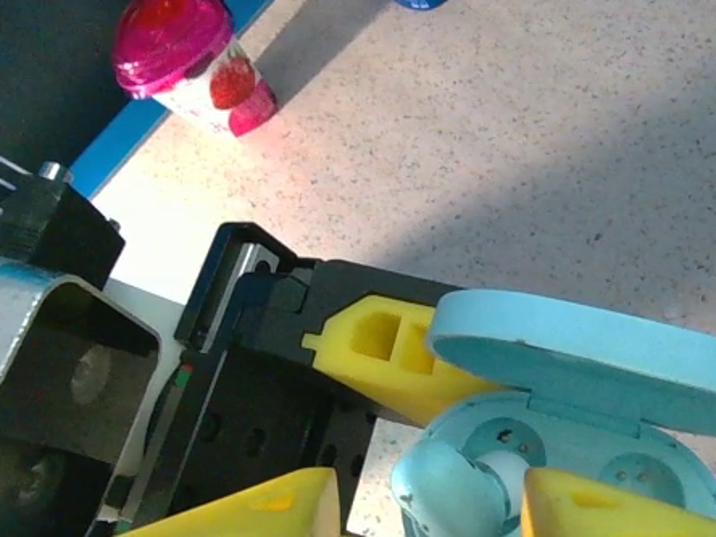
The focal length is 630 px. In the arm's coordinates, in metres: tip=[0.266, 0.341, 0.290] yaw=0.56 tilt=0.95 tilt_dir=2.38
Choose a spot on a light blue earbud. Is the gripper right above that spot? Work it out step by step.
Light blue earbud: pixel (458, 492)
Spot straight below the gripper: (469, 511)
Error right in the picture ≈ -0.002 m
Error up in the picture ≈ 0.002 m
Picture right, in the arm's axes = (cos(yaw), sin(yaw)) = (cos(0.56), sin(0.56)) = (0.847, 0.531)
Picture up, in the arm's axes = (-sin(yaw), cos(yaw)) = (-0.531, 0.847)
Move = error right × picture right + error up × picture up = -0.002 × (0.847, 0.531) + 0.002 × (-0.531, 0.847) = (-0.003, 0.001) m
Target = tip + move = (0.266, 0.341) + (-0.003, 0.001) = (0.263, 0.342) m
Distance to move = √((-0.003)² + 0.001²) = 0.003 m
Lined up (within 0.02 m)? 0.003 < 0.02, so yes
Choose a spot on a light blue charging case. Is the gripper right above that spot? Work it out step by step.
Light blue charging case: pixel (611, 357)
Spot straight below the gripper: (469, 511)
Error right in the picture ≈ 0.029 m
Error up in the picture ≈ 0.018 m
Picture right, in the arm's axes = (cos(yaw), sin(yaw)) = (cos(0.56), sin(0.56)) = (0.847, 0.531)
Picture up, in the arm's axes = (-sin(yaw), cos(yaw)) = (-0.531, 0.847)
Move = error right × picture right + error up × picture up = 0.029 × (0.847, 0.531) + 0.018 × (-0.531, 0.847) = (0.015, 0.031) m
Target = tip + move = (0.266, 0.341) + (0.015, 0.031) = (0.281, 0.372) m
Distance to move = √(0.015² + 0.031²) = 0.034 m
Lined up (within 0.02 m)? 0.034 ≥ 0.02, so no
